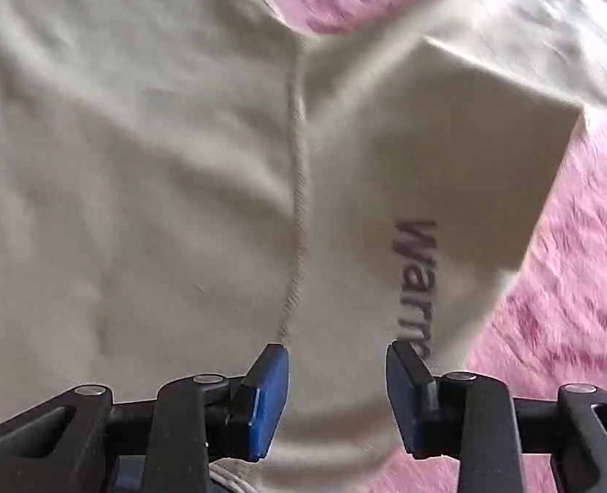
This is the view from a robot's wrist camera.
Report the depth value at the surface at (5, 315).
About 204 mm.
What depth would a depth sensor at the camera report for the surface at (78, 89)?
About 259 mm.
I'm trying to figure out how much farther back the surface at (500, 12) is than the surface at (578, 130). Any idea?
About 81 mm.
Need depth of the surface at (581, 275) from the camera.
About 234 mm.
